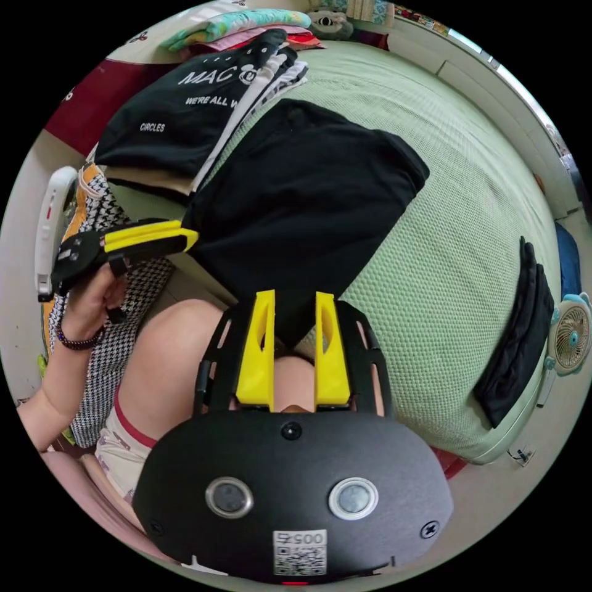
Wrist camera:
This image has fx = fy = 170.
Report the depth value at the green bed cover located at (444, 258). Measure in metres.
0.192
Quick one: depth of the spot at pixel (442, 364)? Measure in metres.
0.187
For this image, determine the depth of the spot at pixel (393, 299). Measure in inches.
7.6
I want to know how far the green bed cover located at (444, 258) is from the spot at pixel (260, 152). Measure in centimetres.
30.1
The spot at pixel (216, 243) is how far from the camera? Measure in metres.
0.202
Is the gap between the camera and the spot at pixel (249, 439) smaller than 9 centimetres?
Yes.
